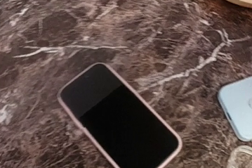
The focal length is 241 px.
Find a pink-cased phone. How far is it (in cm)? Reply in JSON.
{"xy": [120, 121], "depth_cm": 27.1}
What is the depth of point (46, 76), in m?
0.313
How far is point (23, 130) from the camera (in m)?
0.280
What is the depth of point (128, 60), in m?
0.321
